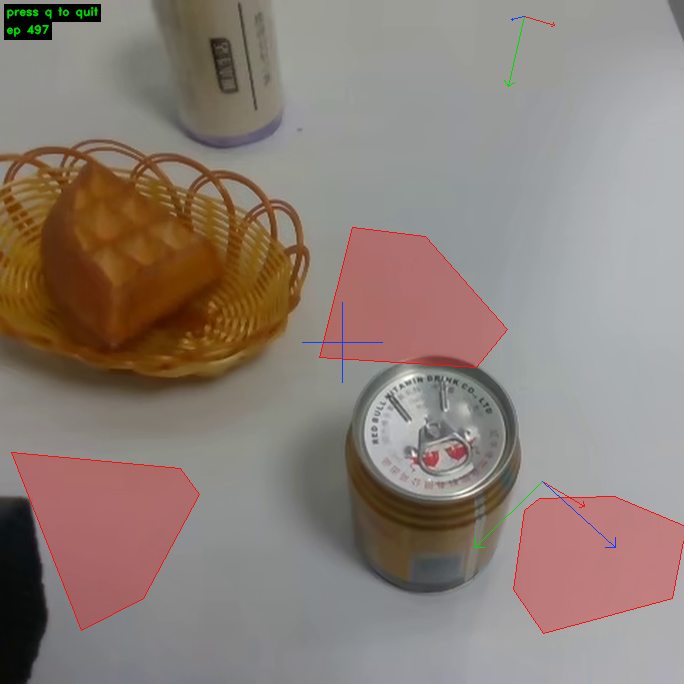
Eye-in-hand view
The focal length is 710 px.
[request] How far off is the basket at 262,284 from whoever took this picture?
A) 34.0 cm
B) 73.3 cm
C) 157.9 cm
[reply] A) 34.0 cm
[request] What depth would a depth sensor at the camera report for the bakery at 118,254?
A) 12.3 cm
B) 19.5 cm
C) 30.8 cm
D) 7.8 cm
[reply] C) 30.8 cm
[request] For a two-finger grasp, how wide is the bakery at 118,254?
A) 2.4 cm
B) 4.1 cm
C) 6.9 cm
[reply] C) 6.9 cm
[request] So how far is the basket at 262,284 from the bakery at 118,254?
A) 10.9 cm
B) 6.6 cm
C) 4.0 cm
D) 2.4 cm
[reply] B) 6.6 cm
